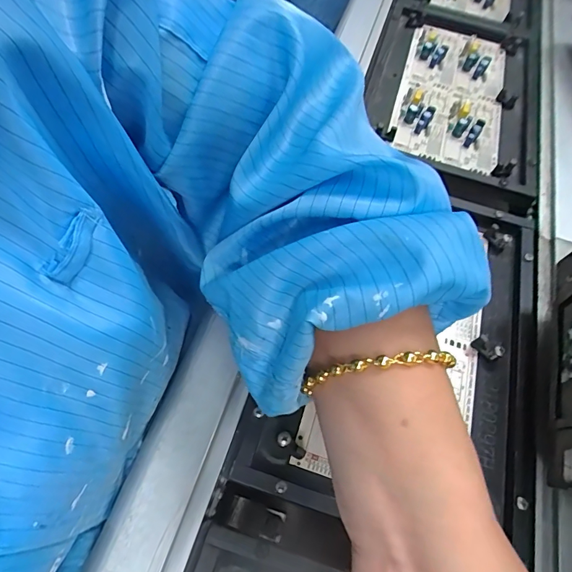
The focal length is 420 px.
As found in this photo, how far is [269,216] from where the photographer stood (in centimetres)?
17.3

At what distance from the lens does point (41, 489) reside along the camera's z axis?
0.156 m

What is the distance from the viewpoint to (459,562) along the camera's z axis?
0.401ft

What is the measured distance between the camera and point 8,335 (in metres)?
0.132

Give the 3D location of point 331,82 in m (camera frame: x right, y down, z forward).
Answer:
(0.022, -0.096, 0.198)

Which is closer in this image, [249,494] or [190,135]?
[190,135]

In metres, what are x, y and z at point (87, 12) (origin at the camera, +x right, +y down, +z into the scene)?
(-0.062, -0.085, 0.130)

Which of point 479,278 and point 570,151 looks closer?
point 479,278

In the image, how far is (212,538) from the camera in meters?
0.219

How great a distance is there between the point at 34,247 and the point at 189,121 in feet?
0.252

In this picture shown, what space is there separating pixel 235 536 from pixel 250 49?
0.772 ft

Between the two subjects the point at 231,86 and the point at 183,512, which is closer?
the point at 231,86

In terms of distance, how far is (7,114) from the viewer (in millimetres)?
114

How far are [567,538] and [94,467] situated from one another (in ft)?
0.838

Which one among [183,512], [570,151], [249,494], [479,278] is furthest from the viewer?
[570,151]

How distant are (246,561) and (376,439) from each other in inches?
5.08

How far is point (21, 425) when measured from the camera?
0.472 ft

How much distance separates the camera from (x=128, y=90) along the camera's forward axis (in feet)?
0.515

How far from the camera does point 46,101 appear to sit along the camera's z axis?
13.1cm

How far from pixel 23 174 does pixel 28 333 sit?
5.0cm

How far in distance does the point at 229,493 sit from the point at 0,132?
10.19 inches

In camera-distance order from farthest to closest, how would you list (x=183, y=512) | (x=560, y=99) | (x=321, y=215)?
(x=560, y=99)
(x=183, y=512)
(x=321, y=215)

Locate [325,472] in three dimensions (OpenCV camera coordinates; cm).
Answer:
(2.4, 11.1, 24.9)
